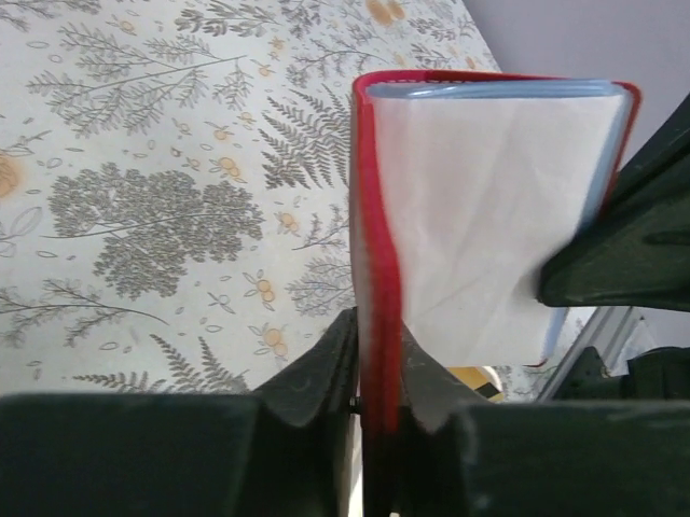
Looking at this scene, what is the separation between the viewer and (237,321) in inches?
12.19

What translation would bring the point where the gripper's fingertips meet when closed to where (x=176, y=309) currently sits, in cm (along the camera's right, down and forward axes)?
(-11.0, 1.1, 14.0)

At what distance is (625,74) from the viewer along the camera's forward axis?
63.1 cm

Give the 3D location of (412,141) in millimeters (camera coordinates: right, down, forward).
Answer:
(16, -28, 109)

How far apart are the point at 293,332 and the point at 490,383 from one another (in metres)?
0.14

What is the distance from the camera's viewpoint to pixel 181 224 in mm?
311

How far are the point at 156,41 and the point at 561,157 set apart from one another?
13.09 inches

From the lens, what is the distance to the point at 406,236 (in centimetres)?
12.5

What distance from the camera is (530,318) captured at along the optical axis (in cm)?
14.9

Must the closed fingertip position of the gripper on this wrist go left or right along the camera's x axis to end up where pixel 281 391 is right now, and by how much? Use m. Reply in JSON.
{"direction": "left", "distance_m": 0.019}

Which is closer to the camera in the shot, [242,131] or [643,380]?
[242,131]

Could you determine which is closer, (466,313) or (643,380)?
(466,313)

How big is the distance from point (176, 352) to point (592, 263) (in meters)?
0.23

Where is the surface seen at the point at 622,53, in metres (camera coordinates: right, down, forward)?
(0.391, -0.290, 0.626)

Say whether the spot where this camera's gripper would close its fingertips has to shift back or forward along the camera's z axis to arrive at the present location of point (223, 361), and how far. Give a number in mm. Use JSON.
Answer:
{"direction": "forward", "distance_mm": 146}

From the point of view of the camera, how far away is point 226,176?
1.132ft

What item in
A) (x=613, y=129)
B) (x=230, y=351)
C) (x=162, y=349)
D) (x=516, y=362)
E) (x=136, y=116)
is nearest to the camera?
(x=613, y=129)

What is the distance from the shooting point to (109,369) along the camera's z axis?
0.841ft

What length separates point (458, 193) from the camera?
4.73 inches

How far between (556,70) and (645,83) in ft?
0.42

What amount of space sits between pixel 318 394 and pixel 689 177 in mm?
117

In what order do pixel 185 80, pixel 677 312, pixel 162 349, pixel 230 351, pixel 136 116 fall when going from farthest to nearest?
1. pixel 677 312
2. pixel 185 80
3. pixel 136 116
4. pixel 230 351
5. pixel 162 349

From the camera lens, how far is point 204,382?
0.927 ft

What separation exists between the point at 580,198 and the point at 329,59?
39.4cm

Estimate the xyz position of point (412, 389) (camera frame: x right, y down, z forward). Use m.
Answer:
(0.012, 0.023, 0.081)

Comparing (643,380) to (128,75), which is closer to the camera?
(128,75)

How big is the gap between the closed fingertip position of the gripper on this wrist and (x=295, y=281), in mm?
204
